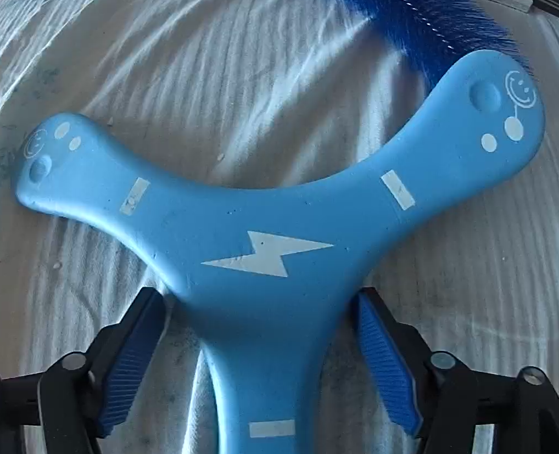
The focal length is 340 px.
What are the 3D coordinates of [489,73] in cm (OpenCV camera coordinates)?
(9.4, -6.4, 11.5)

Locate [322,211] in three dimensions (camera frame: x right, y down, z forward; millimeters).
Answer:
(15, -5, 117)

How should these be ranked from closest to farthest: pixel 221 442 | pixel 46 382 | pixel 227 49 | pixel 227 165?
pixel 46 382, pixel 221 442, pixel 227 165, pixel 227 49

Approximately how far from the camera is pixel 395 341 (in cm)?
8.6

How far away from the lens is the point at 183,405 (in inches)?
4.24

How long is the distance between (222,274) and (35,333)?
0.302 ft

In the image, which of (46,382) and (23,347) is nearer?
(46,382)

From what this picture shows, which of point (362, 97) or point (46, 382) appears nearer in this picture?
point (46, 382)

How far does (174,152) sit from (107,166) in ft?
0.107

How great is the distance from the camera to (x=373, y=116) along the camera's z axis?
0.504 ft

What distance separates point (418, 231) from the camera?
0.440 feet

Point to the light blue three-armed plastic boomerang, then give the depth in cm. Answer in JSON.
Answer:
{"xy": [260, 235], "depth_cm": 11.4}

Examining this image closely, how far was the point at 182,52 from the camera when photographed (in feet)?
0.556

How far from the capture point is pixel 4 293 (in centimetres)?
11.8

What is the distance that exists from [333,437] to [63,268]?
12.9cm

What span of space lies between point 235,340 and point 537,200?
16.3 cm

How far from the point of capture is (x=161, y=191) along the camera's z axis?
12.1cm

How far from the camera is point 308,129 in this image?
15.0 centimetres
